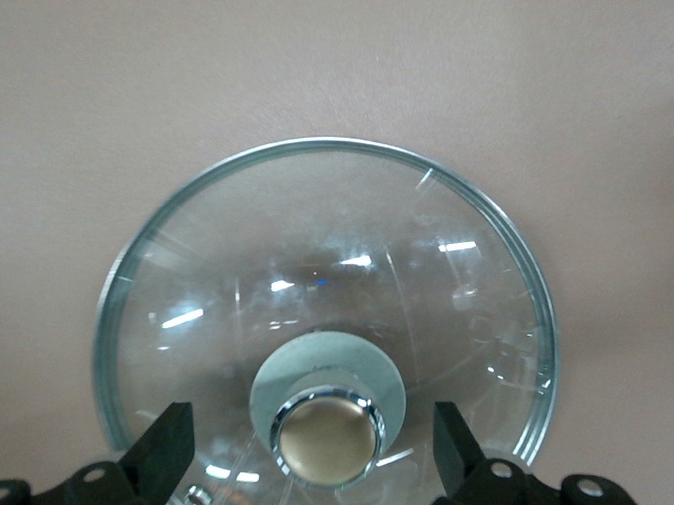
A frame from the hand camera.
direct distance the lid at (316,241)–point (92,206) ... 4.4 inches
point (166,485) depth (from camera) ... 5.1 inches
